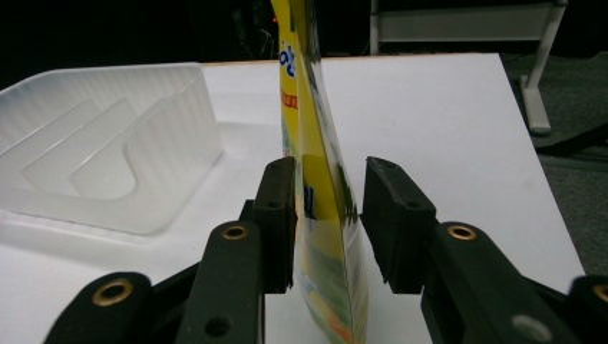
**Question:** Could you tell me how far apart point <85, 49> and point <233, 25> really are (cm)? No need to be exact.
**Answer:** 70

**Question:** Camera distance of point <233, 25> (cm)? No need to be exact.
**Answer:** 164

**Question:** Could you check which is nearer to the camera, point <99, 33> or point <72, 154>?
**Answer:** point <72, 154>

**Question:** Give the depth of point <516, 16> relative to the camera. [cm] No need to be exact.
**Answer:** 135

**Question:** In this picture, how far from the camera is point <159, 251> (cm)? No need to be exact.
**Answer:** 24

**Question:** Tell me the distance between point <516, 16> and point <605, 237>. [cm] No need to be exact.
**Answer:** 98

